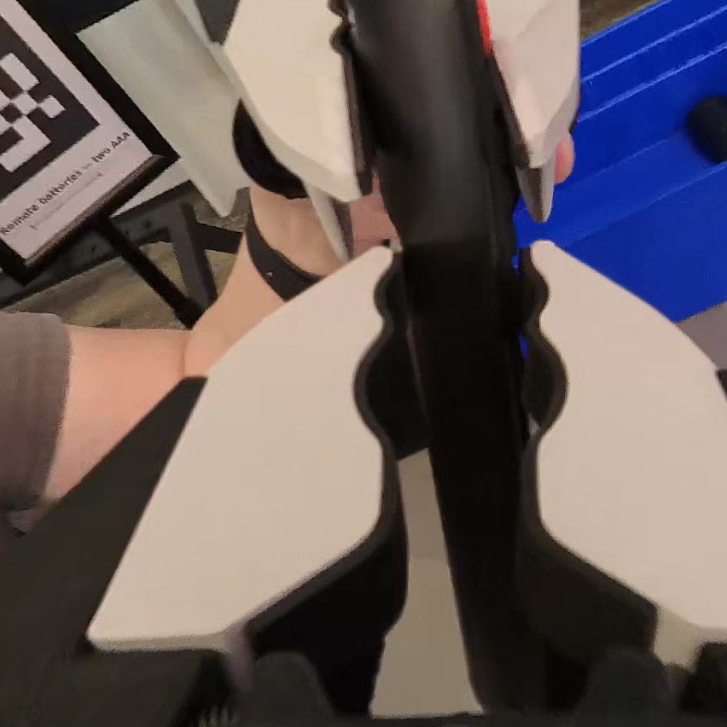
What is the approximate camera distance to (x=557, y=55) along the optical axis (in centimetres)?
11.6

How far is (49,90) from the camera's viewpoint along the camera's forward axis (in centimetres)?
84.0

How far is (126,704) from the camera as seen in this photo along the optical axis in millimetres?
65

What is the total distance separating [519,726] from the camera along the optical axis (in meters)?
0.06

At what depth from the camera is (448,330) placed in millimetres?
125
